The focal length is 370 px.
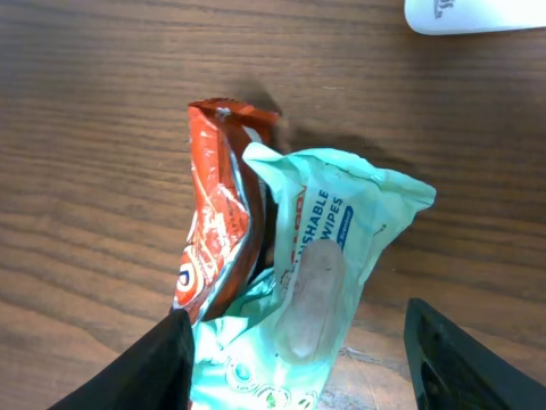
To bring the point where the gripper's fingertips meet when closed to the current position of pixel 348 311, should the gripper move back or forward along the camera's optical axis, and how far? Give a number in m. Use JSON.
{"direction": "forward", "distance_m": 0.041}

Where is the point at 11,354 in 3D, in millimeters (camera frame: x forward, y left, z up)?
(197, 136, -78)

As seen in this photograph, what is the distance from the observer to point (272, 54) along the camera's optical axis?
0.204m

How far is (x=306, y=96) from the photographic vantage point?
194 millimetres

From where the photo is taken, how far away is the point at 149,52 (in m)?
0.222

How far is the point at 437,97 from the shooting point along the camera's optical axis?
0.179m

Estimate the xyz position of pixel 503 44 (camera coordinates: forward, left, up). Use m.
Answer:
(0.178, -0.115, 0.080)

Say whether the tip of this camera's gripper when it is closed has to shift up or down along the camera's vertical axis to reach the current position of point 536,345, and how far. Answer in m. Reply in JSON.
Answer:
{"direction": "down", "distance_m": 0.024}

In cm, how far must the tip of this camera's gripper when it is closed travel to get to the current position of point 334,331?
4.3

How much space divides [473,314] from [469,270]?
0.062 ft

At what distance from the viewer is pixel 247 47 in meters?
0.208

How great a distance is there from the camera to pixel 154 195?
0.200 metres

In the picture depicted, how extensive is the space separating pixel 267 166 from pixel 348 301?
59 millimetres

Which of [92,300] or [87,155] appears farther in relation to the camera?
[87,155]

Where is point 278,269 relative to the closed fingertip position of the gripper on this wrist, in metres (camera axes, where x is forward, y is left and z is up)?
(0.041, 0.002, 0.011)

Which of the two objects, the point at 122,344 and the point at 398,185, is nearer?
the point at 398,185

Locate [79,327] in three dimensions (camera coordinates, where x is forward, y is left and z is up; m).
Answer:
(0.192, 0.099, -0.063)

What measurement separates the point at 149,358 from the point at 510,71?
0.198m

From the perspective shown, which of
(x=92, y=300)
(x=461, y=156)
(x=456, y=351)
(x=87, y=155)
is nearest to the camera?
(x=456, y=351)

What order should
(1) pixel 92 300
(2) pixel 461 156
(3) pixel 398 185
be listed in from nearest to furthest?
(3) pixel 398 185 < (2) pixel 461 156 < (1) pixel 92 300

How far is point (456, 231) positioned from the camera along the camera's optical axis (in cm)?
16.4

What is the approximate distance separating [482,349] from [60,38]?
0.916 feet

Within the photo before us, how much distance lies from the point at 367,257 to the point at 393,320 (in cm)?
5.8

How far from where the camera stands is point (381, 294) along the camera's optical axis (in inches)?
6.49

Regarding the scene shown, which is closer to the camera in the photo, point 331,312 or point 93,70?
point 331,312

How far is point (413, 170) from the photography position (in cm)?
17.4
